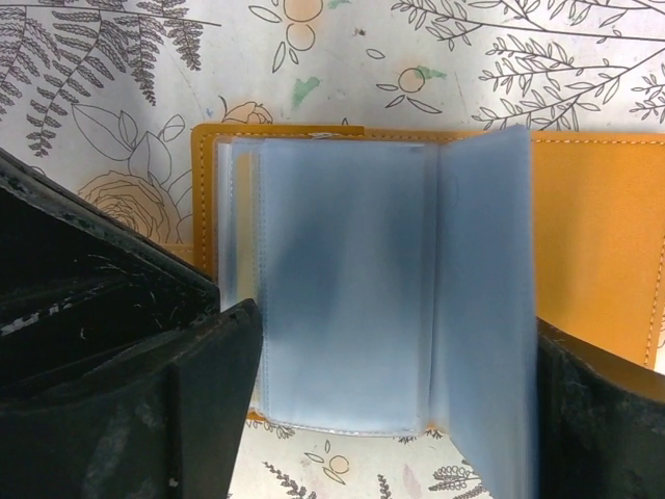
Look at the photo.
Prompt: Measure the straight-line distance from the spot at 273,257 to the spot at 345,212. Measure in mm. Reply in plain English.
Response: Between the spot at 273,257 and the spot at 345,212, the distance is 27 millimetres.

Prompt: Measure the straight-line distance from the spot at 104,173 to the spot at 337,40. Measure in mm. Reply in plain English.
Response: Between the spot at 104,173 and the spot at 337,40, the distance is 92 millimetres.

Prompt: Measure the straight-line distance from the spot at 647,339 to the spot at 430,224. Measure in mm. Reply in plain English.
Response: Between the spot at 647,339 and the spot at 430,224, the distance is 89 millimetres.

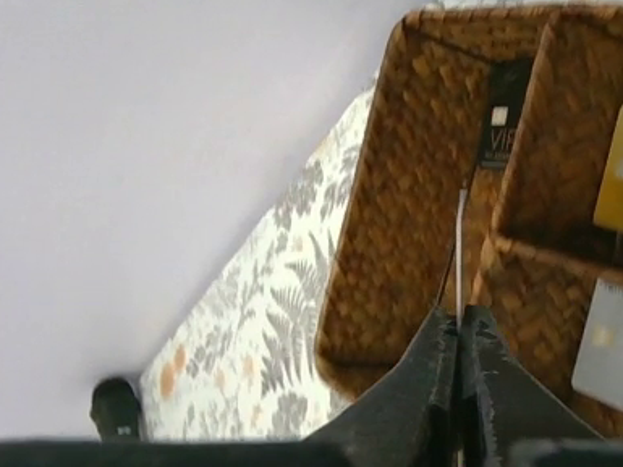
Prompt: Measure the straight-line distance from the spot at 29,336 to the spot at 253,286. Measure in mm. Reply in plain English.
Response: Between the spot at 29,336 and the spot at 253,286, the distance is 242 millimetres.

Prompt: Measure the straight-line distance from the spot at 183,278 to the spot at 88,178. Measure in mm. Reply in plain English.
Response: Between the spot at 183,278 and the spot at 88,178, the distance is 176 millimetres.

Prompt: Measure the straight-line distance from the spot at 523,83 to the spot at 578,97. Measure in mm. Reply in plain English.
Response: Between the spot at 523,83 and the spot at 578,97, the distance is 82 millimetres.

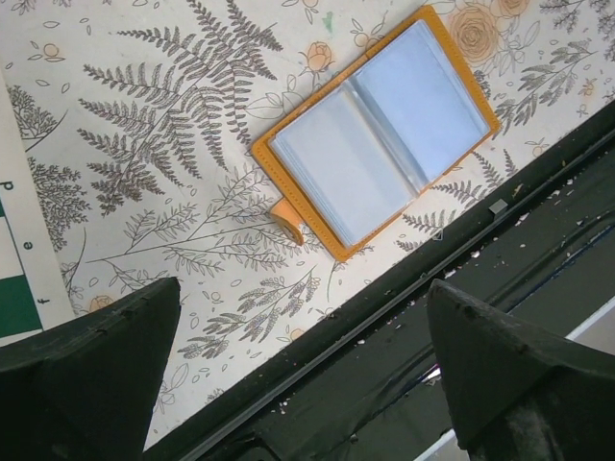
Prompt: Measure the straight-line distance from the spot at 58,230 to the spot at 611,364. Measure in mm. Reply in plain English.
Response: Between the spot at 58,230 and the spot at 611,364, the distance is 277 millimetres.

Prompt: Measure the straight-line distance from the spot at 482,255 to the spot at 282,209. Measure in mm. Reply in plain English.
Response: Between the spot at 482,255 and the spot at 282,209, the distance is 167 millimetres.

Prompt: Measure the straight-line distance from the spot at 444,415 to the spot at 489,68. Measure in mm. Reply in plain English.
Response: Between the spot at 444,415 and the spot at 489,68, the distance is 276 millimetres.

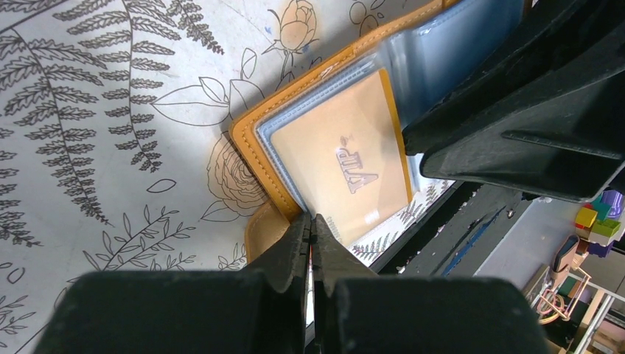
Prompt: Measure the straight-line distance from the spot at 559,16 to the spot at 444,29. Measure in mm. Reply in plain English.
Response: Between the spot at 559,16 and the spot at 444,29, the distance is 44 millimetres.

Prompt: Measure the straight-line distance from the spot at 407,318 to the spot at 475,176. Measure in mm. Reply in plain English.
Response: Between the spot at 407,318 and the spot at 475,176, the distance is 122 millimetres.

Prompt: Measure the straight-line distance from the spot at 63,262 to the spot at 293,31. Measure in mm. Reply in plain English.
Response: Between the spot at 63,262 and the spot at 293,31, the distance is 110 millimetres.

